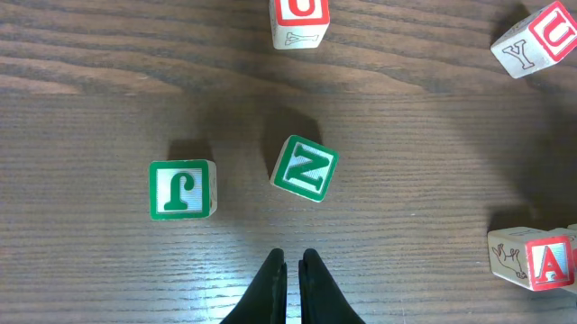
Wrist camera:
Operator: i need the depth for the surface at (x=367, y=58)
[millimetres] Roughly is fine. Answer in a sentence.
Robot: The surface at (x=367, y=58) is at a depth of 197 millimeters.
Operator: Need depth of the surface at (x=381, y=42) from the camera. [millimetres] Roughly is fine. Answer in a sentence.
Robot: In this image, the depth of the surface at (x=381, y=42) is roughly 198 millimeters.
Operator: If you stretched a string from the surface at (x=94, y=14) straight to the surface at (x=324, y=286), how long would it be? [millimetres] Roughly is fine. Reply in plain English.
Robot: Straight-line distance, the surface at (x=94, y=14) to the surface at (x=324, y=286): 206 millimeters.
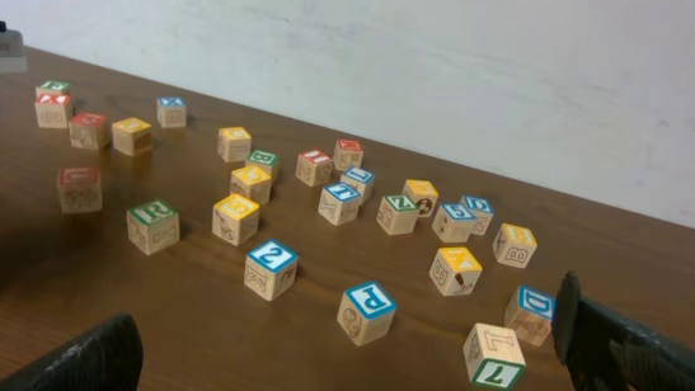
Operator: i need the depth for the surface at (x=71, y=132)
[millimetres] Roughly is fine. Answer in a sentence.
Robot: The surface at (x=71, y=132) is at a depth of 434 millimeters.
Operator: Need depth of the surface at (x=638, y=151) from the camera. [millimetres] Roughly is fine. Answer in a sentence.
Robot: In this image, the depth of the surface at (x=638, y=151) is roughly 551 millimeters.
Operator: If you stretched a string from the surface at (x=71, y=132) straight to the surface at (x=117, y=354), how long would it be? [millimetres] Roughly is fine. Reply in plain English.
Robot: Straight-line distance, the surface at (x=71, y=132) to the surface at (x=117, y=354): 440 millimeters.
